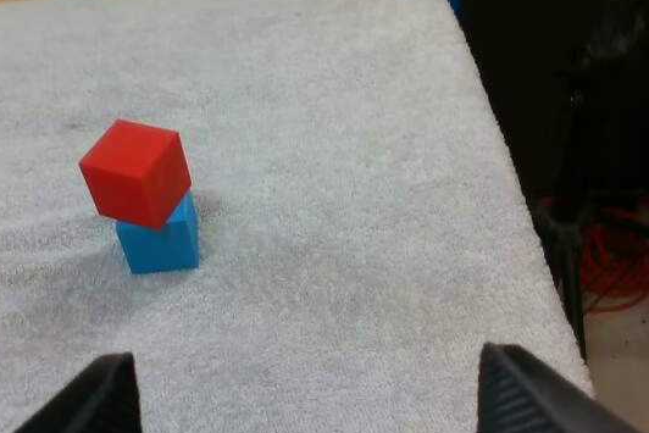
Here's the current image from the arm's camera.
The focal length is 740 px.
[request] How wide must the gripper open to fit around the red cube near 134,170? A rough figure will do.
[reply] 6 cm.
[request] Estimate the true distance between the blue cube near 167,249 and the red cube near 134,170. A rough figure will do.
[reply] 6 cm.
